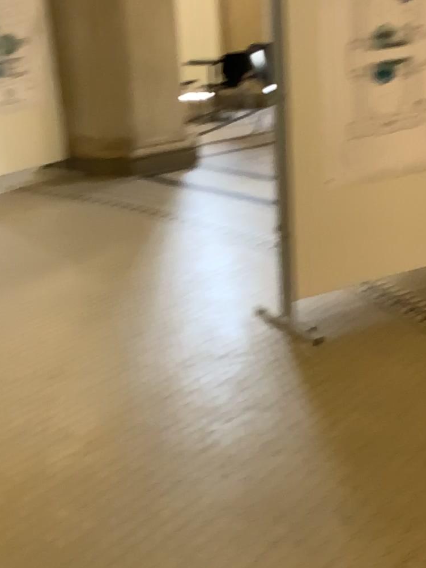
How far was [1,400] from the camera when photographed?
3.56 metres

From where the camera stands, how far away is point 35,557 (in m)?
2.54

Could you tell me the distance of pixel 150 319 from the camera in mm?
4349

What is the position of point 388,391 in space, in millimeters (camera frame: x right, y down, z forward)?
(671, 412, 3430)

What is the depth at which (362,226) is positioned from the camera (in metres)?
4.17

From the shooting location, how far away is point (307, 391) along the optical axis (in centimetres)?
348

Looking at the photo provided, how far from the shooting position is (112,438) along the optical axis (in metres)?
3.20

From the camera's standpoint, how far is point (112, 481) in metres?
2.92

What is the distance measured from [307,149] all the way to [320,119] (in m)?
0.14

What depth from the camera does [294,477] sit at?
288 centimetres

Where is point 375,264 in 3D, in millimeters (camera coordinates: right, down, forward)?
(775, -93, 4275)

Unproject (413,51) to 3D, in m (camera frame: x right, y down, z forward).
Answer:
(0.91, -1.05, 4.06)

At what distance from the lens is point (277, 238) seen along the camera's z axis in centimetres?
409
